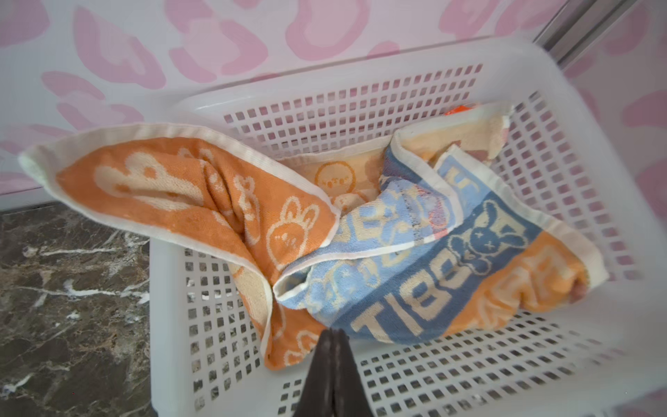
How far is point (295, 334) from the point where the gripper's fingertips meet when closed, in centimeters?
14.4

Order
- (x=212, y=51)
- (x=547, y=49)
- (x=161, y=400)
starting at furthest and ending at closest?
(x=547, y=49)
(x=212, y=51)
(x=161, y=400)

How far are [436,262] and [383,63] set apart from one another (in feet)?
0.596

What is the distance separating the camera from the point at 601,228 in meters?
0.184

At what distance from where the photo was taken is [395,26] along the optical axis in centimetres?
20.8

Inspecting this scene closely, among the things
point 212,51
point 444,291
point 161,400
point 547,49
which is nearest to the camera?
point 161,400

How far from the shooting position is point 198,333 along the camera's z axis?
160mm

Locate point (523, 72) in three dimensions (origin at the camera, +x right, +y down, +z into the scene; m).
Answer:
(0.179, -0.120, 0.218)

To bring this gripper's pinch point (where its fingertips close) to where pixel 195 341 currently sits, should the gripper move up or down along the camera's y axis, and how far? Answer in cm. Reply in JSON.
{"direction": "down", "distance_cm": 3.3}

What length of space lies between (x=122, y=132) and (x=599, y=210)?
1.145ft

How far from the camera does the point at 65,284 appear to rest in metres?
0.253

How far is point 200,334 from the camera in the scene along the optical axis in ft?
0.531

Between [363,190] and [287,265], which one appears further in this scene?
[363,190]

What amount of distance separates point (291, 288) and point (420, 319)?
117mm

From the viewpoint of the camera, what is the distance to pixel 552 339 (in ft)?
0.605

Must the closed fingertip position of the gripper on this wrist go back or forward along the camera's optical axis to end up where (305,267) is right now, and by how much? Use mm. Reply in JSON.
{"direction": "forward", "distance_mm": 110}

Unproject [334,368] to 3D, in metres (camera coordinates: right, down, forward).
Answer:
(0.001, 0.045, 0.071)

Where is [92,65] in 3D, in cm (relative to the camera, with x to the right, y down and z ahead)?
(-19.0, -10.6, 18.5)

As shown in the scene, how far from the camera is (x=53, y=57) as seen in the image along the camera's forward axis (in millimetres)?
174

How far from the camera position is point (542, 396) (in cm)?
14.2

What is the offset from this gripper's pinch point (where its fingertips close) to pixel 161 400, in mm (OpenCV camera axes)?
(-98, 53, 41)

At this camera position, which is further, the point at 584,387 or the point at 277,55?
the point at 277,55

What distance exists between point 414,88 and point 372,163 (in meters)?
0.086

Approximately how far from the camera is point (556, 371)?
0.156 m

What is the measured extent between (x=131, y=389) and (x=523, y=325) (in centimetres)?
37.6

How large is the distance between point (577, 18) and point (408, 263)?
266 mm
